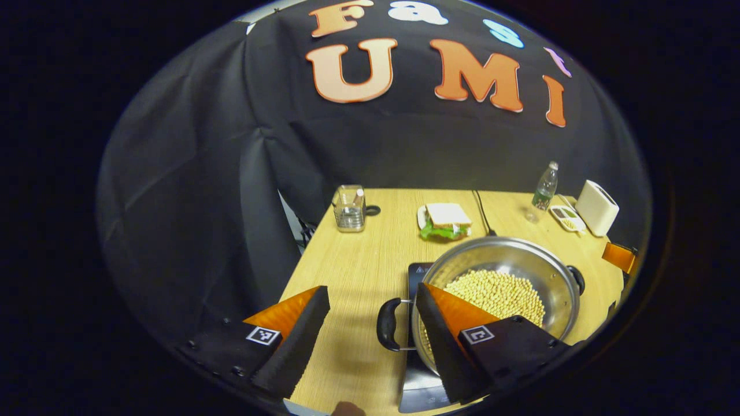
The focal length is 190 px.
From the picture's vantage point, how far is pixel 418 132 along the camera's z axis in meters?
0.51

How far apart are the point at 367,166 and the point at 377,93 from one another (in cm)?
28.0

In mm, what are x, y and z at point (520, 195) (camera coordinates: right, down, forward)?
(490, -59, 457)

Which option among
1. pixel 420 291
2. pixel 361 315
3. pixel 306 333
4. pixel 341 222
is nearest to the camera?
pixel 306 333

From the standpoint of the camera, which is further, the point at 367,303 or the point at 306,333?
the point at 367,303

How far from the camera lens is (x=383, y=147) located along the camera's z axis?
0.56 meters

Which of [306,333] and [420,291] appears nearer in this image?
[306,333]

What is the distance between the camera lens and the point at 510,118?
404 mm

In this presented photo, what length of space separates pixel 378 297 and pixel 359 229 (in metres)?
0.15

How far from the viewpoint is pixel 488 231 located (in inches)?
12.86

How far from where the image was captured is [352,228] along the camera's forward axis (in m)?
0.34

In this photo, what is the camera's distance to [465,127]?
1.534 ft

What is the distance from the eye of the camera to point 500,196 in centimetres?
45.1

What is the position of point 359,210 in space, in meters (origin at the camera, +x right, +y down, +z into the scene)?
(-0.019, -0.003, 0.327)

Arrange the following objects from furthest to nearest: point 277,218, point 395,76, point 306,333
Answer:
point 277,218 > point 395,76 > point 306,333

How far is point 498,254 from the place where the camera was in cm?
20.2

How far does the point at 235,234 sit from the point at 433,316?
0.64 meters

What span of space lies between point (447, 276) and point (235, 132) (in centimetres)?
76.6

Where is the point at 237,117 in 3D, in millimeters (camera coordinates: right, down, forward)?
(-498, -398, 468)

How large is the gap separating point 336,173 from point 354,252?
0.43 meters

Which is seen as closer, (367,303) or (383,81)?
(367,303)

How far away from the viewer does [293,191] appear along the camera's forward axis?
2.399 ft
